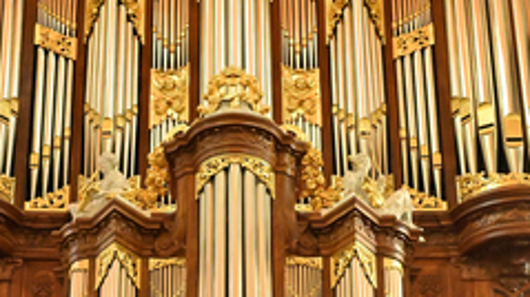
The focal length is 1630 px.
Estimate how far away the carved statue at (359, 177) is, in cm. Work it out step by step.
Endpoints: (362, 152), (351, 196)
Actual size ≈ 33.2 cm
Size in the image = √((362 − 351)² + (196 − 152)²) = 45 px
Depth = focal length × actual size ÷ size in the image = 1630 × 33.2 ÷ 45 = 1202.6 cm
